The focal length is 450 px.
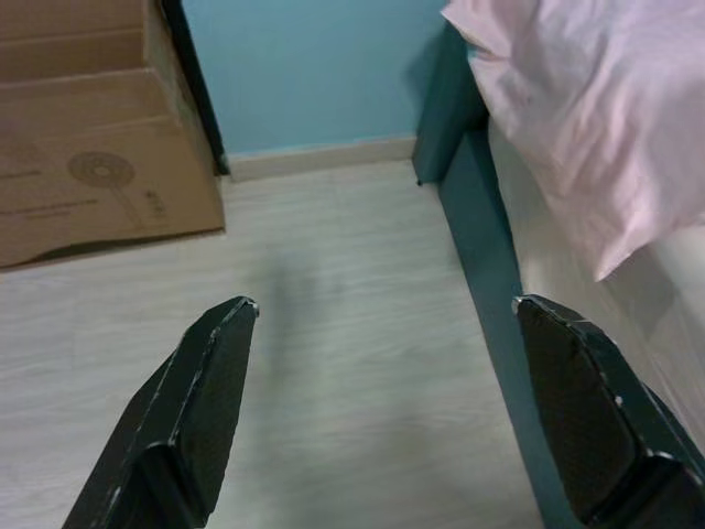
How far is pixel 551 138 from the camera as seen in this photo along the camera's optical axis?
1.633 ft

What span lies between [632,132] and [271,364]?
2.164ft

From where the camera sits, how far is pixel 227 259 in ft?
2.932

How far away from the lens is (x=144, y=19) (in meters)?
0.556

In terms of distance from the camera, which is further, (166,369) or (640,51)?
(640,51)

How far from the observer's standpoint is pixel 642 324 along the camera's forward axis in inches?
18.92

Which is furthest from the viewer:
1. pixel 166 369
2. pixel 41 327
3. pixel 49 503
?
pixel 41 327

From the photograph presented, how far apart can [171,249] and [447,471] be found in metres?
0.670

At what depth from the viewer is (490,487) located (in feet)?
2.534

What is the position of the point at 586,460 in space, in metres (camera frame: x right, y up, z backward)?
(0.040, -0.034, -0.078)

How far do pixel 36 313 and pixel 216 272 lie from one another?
1.112 ft

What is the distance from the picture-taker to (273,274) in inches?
34.89

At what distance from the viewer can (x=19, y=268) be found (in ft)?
2.828

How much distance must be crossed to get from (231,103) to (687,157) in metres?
0.677

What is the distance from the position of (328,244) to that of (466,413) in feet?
1.369

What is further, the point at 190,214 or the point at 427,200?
the point at 427,200

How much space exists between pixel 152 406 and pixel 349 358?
0.782 metres

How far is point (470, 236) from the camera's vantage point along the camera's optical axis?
84.8 cm

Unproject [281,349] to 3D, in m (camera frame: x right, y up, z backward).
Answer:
(-0.145, -0.163, -0.835)

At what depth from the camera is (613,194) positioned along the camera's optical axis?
0.428 metres

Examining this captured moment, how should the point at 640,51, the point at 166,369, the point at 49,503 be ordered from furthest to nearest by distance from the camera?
1. the point at 49,503
2. the point at 640,51
3. the point at 166,369

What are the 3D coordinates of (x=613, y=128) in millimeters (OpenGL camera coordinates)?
(246, 130, -433)
